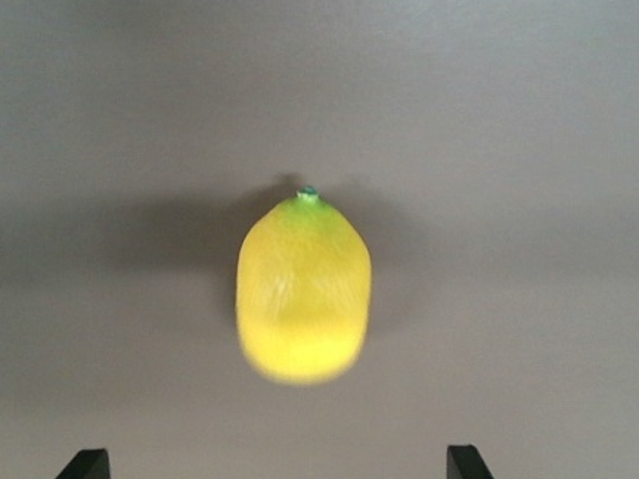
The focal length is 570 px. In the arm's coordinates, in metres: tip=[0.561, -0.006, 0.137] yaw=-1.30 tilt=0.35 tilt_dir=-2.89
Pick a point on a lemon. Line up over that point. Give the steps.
Lemon: at (301, 286)
Spot straight below the gripper: (291, 304)
Offset right in the picture ≈ 0.004 m
Offset up in the picture ≈ 0.007 m
Picture right, in the arm's axes = (cos(yaw), sin(yaw)) = (cos(-1.30), sin(-1.30)) = (0.267, -0.964)
Picture up, in the arm's axes = (-sin(yaw), cos(yaw)) = (0.964, 0.267)
Move = offset right * picture right + offset up * picture up = 0.004 * (0.267, -0.964) + 0.007 * (0.964, 0.267) = (0.008, -0.002) m
New position = tip + move = (0.561, -0.006) + (0.008, -0.002) = (0.569, -0.008) m
Length of the move = sqrt(0.008^2 + (-0.002)^2) = 0.008 m
Already lined up (within 0.02 m)? 0.008 < 0.02, so yes
